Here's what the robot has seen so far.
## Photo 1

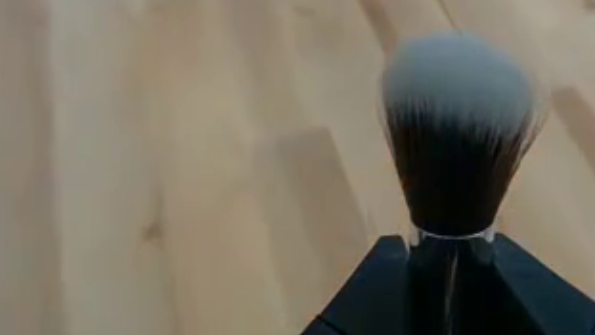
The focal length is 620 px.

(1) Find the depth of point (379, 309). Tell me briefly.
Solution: About 7.6 cm from the camera.
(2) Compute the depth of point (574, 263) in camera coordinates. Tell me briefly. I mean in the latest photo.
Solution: Roughly 25.9 cm.
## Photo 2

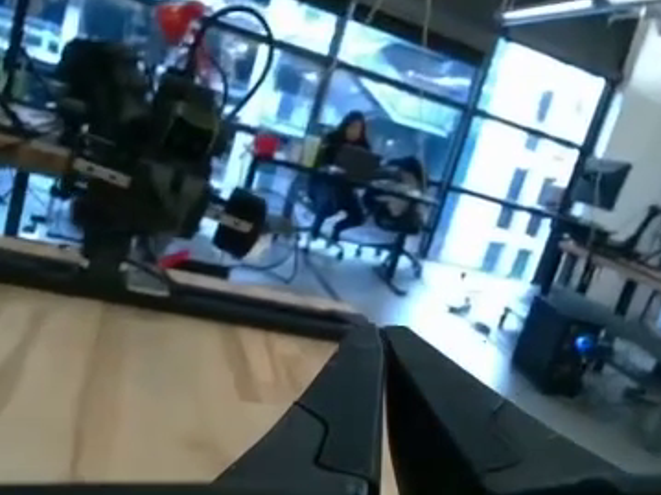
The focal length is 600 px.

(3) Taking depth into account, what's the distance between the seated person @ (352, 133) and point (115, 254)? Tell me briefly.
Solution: Estimated: 432.5 cm.
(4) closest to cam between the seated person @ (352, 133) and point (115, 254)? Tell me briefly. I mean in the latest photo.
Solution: Going with point (115, 254).
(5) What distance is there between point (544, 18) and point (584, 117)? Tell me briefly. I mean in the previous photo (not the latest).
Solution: Just about 7.4 cm.
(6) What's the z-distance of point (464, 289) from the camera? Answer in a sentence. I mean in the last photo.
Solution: Point (464, 289) sits about 475.3 cm away.
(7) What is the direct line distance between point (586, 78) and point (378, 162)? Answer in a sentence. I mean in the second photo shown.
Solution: I'd say 193.5 cm.
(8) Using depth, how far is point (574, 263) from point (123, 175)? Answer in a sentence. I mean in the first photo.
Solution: They're about 21.8 cm apart.
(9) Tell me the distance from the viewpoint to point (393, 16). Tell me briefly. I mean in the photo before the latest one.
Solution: Maybe 36.0 cm.
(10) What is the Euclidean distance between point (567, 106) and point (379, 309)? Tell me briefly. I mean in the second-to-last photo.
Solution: Roughly 26.7 cm.
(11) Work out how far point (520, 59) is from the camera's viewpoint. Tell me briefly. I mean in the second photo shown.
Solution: Approximately 496.3 cm.
